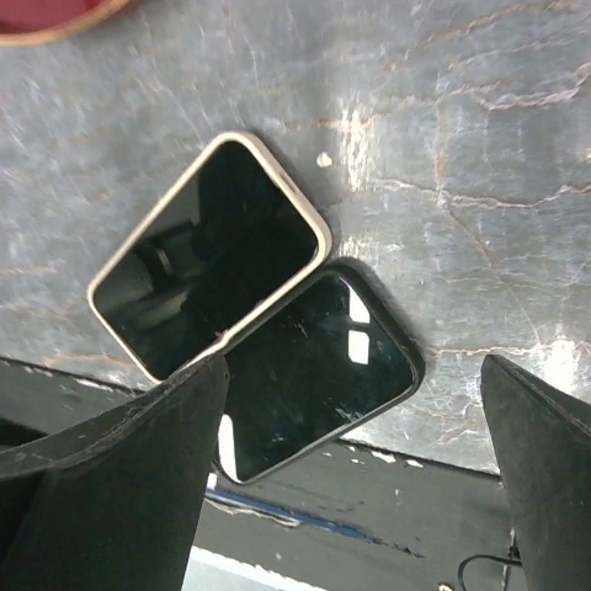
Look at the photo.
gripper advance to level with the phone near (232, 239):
9 centimetres.
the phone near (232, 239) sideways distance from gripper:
Left: 6 centimetres.
